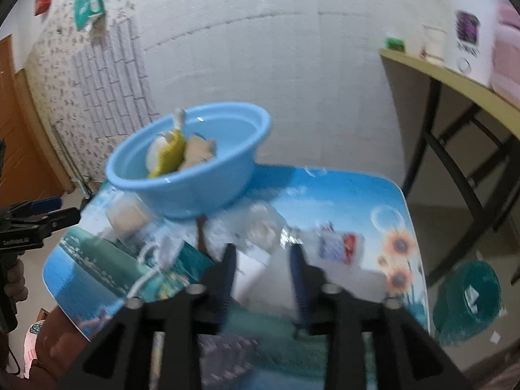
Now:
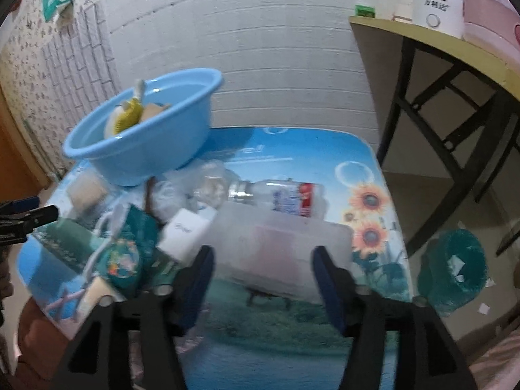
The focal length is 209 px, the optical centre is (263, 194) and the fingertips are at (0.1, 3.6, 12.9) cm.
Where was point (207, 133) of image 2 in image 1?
[252, 171]
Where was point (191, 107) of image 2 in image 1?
[244, 154]
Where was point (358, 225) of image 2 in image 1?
[389, 269]
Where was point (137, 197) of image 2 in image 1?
[187, 233]
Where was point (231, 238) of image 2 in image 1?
[283, 282]
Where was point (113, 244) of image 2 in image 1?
[163, 277]
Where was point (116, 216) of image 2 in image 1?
[164, 248]
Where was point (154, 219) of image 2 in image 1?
[208, 258]
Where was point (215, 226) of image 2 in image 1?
[269, 271]
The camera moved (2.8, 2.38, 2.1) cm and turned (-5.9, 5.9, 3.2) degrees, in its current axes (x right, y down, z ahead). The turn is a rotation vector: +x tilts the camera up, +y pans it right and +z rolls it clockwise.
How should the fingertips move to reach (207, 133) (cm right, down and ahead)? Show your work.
Same point in image 1: (252, 171)
Lens distortion: too large to triangulate
Depth by eye: about 27.4 cm
Right of the camera: about -7.8 cm
Down from the camera: about -8.5 cm
Offset = (right, down, depth) - fingertips = (-7.8, -8.5, 27.4) - (0.1, 3.6, 12.9) = (-7.9, -12.1, 14.5) cm
Would closing now pinch that exact spot? no
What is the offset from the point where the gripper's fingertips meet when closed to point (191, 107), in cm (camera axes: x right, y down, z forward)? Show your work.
Same point in image 1: (244, 154)
Lens distortion: too large to triangulate
Depth by eye: about 18.6 cm
Right of the camera: about -7.2 cm
Down from the camera: about -8.6 cm
Offset = (right, down, depth) - fingertips = (-7.2, -8.6, 18.6) - (0.1, 3.6, 12.9) = (-7.3, -12.2, 5.7) cm
Would closing now pinch that exact spot? no
